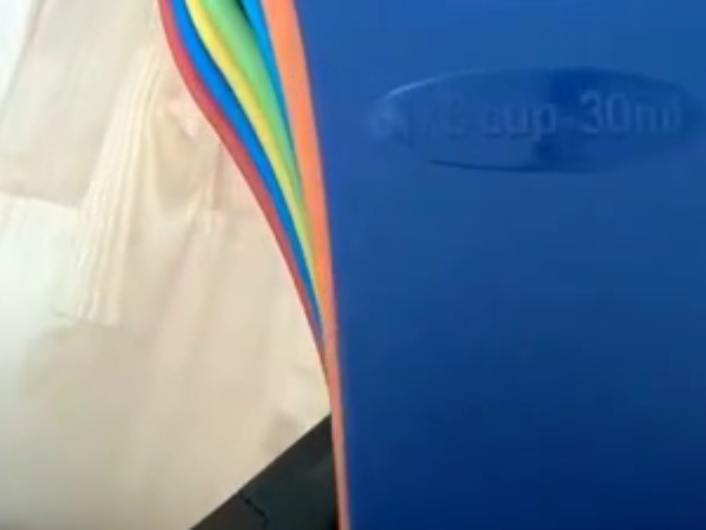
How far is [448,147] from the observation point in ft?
0.20

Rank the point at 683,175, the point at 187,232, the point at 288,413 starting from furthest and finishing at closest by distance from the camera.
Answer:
the point at 187,232, the point at 288,413, the point at 683,175

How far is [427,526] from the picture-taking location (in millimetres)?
64

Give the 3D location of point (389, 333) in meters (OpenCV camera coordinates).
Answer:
(0.003, 0.006, 0.063)

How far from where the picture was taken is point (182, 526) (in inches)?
9.57

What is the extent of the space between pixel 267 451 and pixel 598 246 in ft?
0.65

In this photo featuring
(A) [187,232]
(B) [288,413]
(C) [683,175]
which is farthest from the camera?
(A) [187,232]

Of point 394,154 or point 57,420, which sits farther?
point 57,420

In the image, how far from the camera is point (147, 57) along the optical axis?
11.44 inches

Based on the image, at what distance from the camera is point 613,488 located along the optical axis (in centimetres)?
6.1

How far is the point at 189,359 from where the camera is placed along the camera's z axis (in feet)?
0.84

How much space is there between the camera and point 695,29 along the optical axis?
5.8 cm

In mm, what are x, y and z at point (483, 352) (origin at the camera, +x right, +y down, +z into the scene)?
(11, 7, 62)

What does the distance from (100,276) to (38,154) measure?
5.6 cm

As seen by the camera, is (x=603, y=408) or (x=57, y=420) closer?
(x=603, y=408)

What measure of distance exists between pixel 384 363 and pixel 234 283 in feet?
0.66

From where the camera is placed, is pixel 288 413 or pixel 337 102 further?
pixel 288 413

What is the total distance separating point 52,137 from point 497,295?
0.871ft

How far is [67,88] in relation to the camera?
0.30m

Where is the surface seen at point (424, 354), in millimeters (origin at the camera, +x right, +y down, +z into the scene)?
(6, 7, 63)

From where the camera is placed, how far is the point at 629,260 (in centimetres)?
6.1

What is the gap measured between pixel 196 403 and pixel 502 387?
0.20 meters

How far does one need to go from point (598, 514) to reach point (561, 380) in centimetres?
1.2
